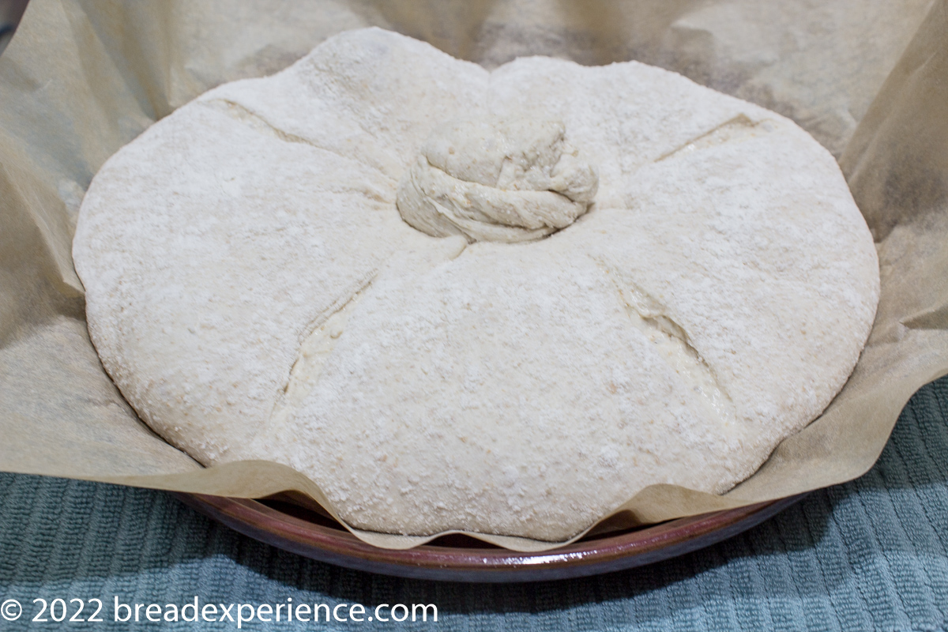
Question: What's the camera depth reading for the brown ceramic dish?
1: 0.279 meters
2: 0.455 meters
Answer: 1

Question: Work out how long the twisted dough knot is.
1: 0.043 meters
2: 0.026 meters
3: 0.071 meters
Answer: 3

Question: Determine the length of the flour-dusted dough seen at 466,314.
1: 0.272 meters
2: 0.163 meters
Answer: 1

